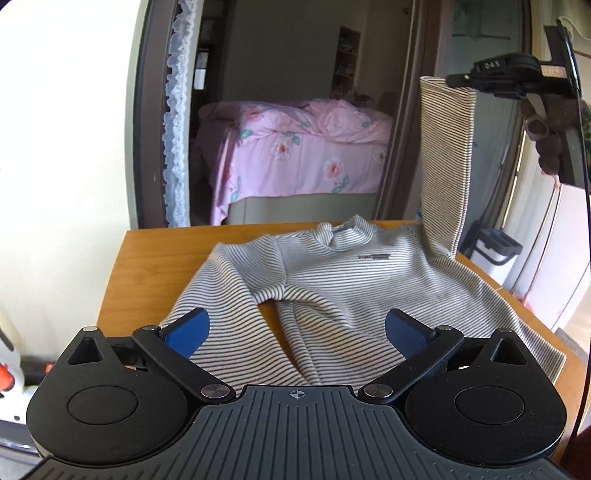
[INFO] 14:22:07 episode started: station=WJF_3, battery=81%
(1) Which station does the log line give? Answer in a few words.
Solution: WJF_3
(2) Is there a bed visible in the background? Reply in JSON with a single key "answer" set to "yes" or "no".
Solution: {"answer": "yes"}
(3) i need the depth for point (328, 141)
Use cm. Roughly is fine.
Solution: 132 cm
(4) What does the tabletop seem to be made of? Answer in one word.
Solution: Wood
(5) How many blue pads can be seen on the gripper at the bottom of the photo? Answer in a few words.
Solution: Two blue pads
(6) How far does the camera sit from the grey-and-white striped long-sleeve shirt at (343, 280)? Use cm. Roughly is fine.
Solution: 31 cm
